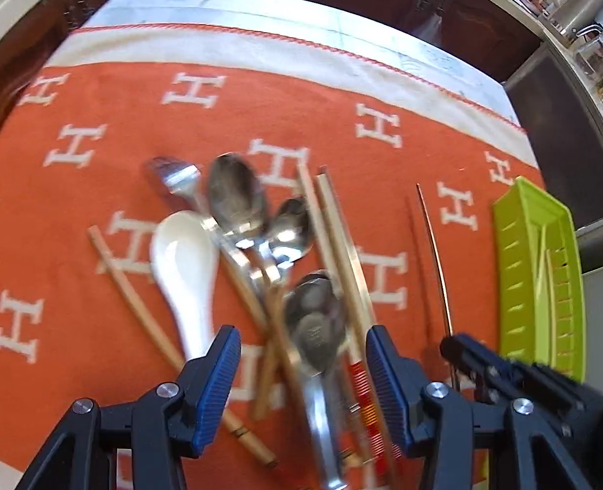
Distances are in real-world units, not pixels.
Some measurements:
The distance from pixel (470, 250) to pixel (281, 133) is 19.9 cm.
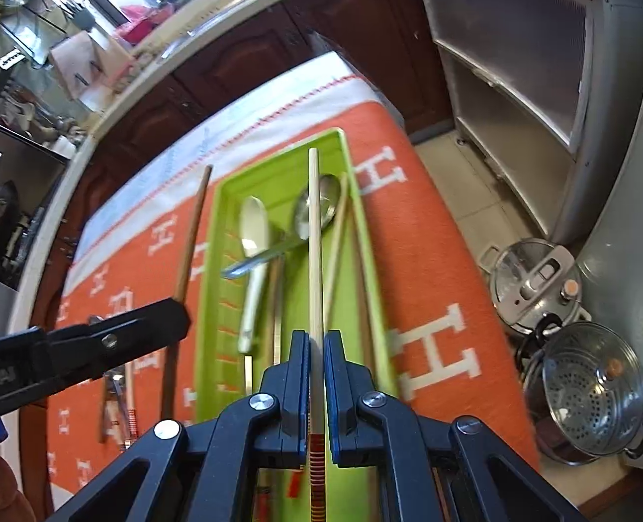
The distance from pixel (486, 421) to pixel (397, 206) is 16.4 cm.
